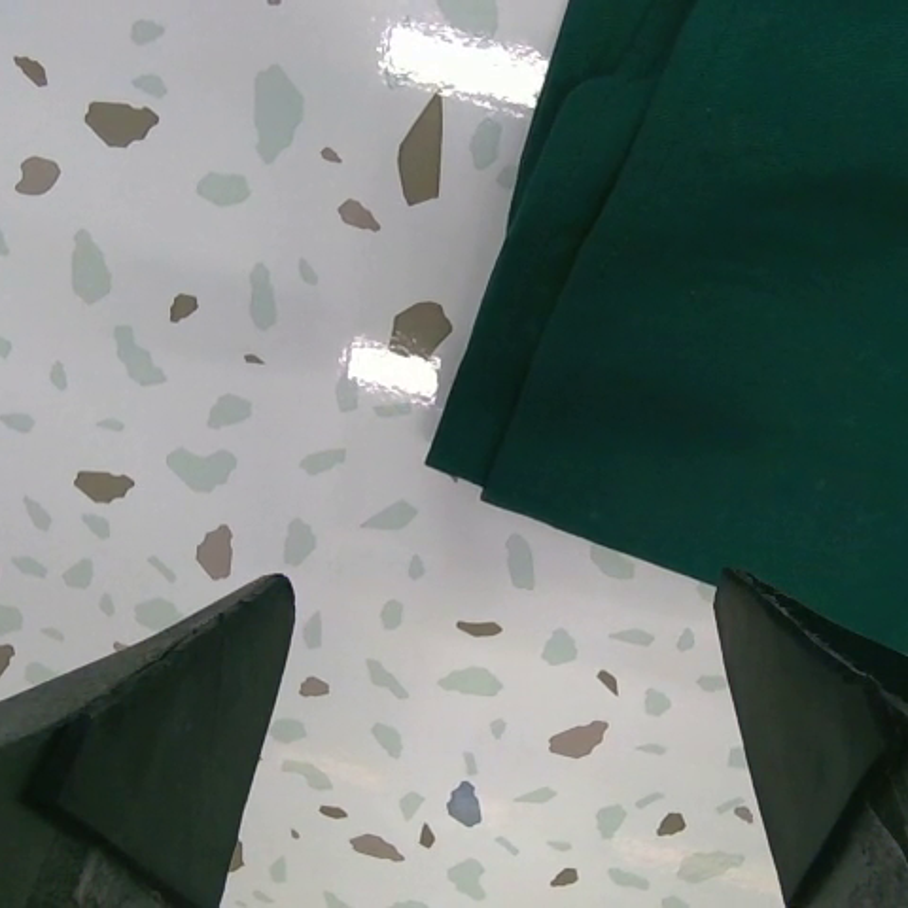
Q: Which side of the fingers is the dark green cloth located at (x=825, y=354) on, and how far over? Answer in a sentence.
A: I need to move sideways to line up with the dark green cloth located at (x=825, y=354), and the move is 0.080 metres right.
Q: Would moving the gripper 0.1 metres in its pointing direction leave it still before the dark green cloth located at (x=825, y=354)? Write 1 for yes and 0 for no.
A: 0
